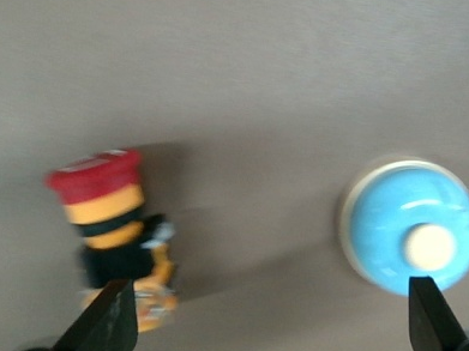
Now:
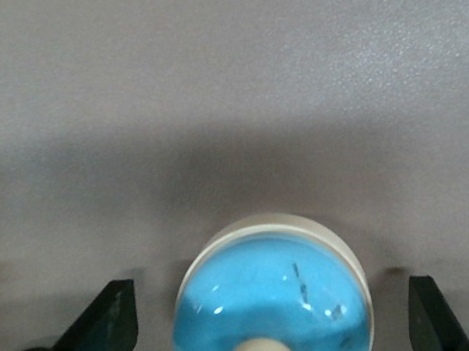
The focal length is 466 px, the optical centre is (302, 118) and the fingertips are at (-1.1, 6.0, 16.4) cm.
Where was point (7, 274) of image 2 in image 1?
[213, 216]
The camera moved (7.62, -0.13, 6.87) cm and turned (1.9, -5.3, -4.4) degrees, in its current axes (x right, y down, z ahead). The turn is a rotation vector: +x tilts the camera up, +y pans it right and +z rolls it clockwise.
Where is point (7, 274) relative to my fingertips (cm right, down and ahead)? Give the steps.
Match in image 1: (213, 216)
Lens distortion: small
Corrected for the turn = (213, 216) rotated by (-1.9, 5.3, 4.4) degrees = (249, 225)
Disparity in x = 249 − 7 = 242 px
Pixels from centre = 249 − 302 = -53 px
Depth = (focal length × move right − pixels from centre × move ahead) ÷ disparity = (466 × 7.62 − (-53) × 6.87) ÷ 242 = (3550.92 − (-364.11)) ÷ 242 = 3915.03 ÷ 242 = 16.2 cm
Right of the camera ≈ -10.4 cm
Down from the camera ≈ 5.5 cm
Offset = (right, down, depth) − fingertips = (-10.4, 5.5, 16.2) − (-1.1, 6.0, 16.4) = (-9.3, -0.5, -0.2) cm
Is that point where the fingertips would close? no
